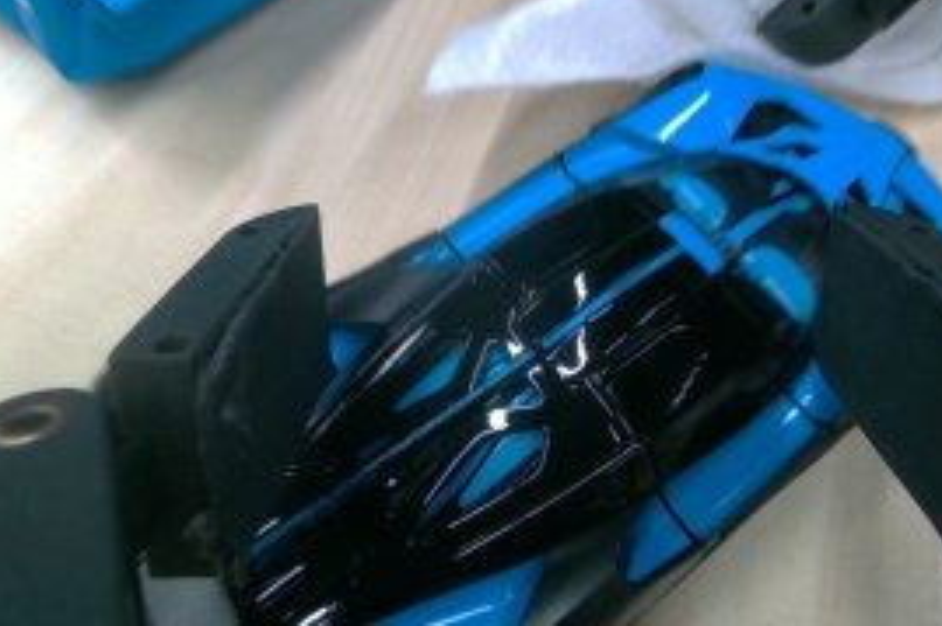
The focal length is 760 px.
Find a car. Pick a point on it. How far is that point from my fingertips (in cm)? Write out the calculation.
Where the fingertips would meet: at (566, 257), depth ≈ 11.4 cm
Car: at (576, 403), depth ≈ 10.2 cm
Ahead = object depth - fingertip depth = 10.2 - 11.4 = -1.2 cm
Right of the fingertips ≈ 0.0 cm
Down from the fingertips ≈ 1.9 cm
Straight-line distance = √(ahead² + right² + down²) = √((-1.2)² + 0.0² + 1.9²) = 2.2 cm
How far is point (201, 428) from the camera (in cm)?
6.4
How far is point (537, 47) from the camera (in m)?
0.15
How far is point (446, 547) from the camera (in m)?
0.09
